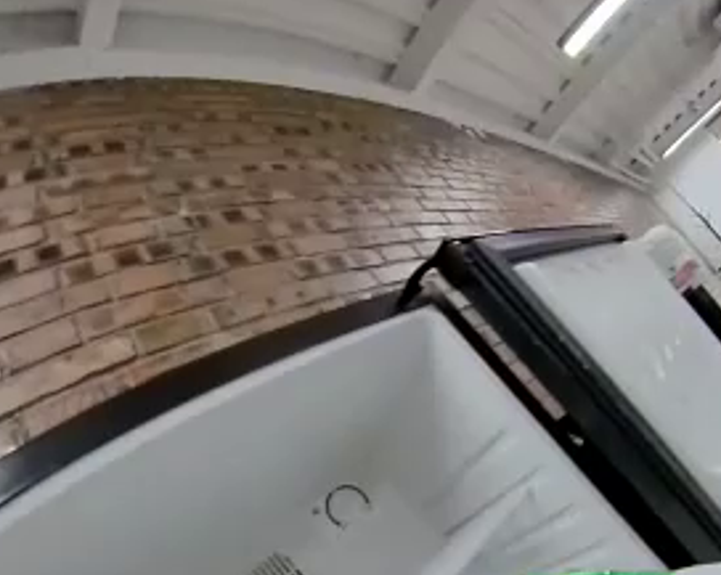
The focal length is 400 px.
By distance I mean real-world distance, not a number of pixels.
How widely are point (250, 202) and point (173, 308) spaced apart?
34.2cm

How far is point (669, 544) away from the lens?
0.182 metres

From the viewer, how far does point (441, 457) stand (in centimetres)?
32.1

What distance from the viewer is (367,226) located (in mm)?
1054

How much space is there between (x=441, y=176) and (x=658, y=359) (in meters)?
1.336

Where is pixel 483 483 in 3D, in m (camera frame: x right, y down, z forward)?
(0.094, 0.159, 0.291)

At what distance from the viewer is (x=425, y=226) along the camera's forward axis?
46.69 inches

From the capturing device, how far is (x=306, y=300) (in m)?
0.783

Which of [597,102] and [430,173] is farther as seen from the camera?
[597,102]

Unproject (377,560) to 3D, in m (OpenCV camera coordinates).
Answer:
(-0.002, 0.248, 0.324)

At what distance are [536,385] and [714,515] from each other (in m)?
0.164

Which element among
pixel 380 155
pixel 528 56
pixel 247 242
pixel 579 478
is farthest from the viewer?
pixel 528 56

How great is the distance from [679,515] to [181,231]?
851 millimetres

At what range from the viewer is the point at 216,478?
214 mm

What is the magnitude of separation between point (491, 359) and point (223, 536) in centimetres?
22.6

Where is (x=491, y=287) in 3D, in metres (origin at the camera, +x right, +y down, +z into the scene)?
(0.090, -0.003, 0.278)

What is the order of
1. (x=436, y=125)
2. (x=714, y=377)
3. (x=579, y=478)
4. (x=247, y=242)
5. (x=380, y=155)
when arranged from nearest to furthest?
(x=579, y=478), (x=714, y=377), (x=247, y=242), (x=380, y=155), (x=436, y=125)

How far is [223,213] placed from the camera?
0.874m

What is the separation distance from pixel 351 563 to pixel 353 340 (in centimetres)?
22.8

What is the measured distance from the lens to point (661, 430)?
20.9 centimetres

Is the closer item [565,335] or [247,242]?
[565,335]

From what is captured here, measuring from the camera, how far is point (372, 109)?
1712 millimetres

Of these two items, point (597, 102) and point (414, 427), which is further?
point (597, 102)
